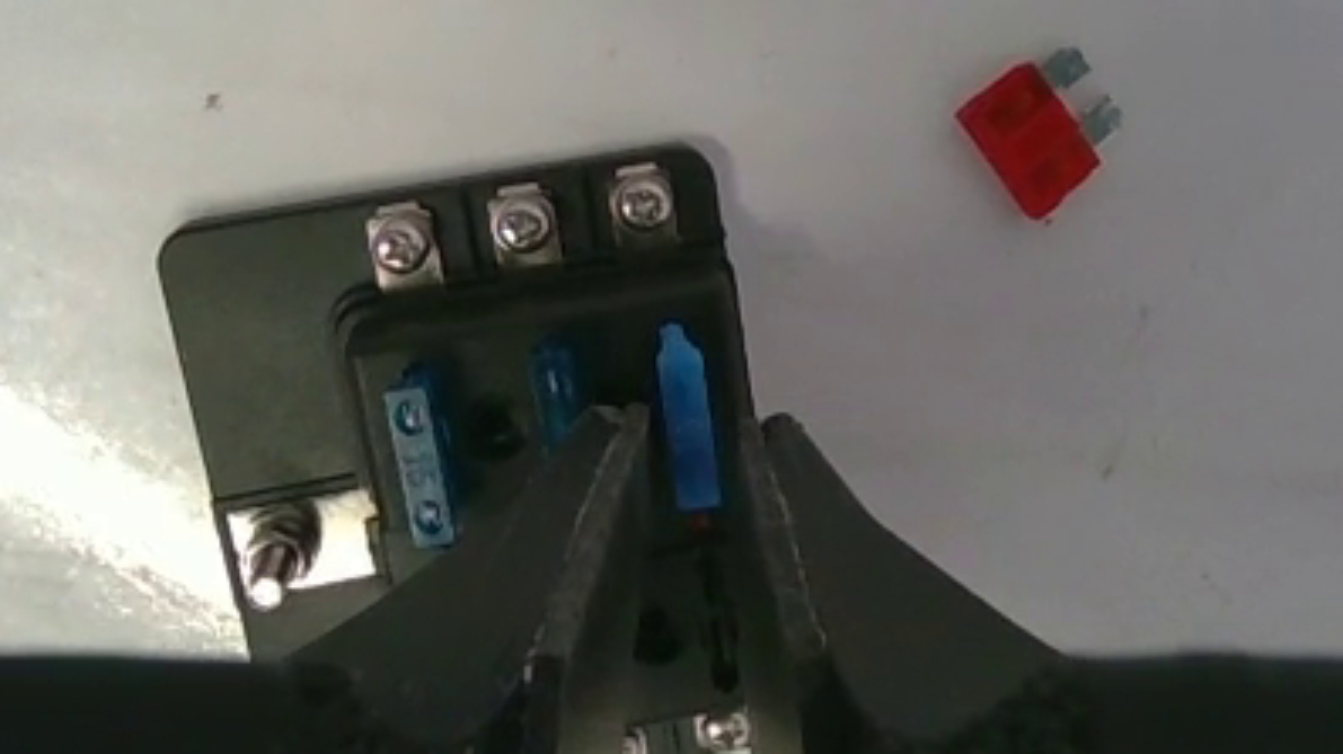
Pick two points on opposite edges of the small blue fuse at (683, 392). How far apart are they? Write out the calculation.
True size ≈ 2.2 cm
Endpoints: (675, 324), (699, 509)
Size in pixels = √((699 − 675)² + (509 − 324)²) = 187 px
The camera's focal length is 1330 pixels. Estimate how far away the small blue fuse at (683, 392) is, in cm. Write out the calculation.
Depth = focal length × true size / size in pixels = 1330 × 2.2 / 187 = 15.6 cm
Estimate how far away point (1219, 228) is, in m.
0.189
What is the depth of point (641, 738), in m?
0.178
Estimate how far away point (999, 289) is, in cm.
18.5
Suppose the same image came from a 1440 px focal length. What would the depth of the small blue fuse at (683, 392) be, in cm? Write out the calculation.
Depth = focal length × true size / size in pixels = 1440 × 2.2 / 187 = 16.9 cm
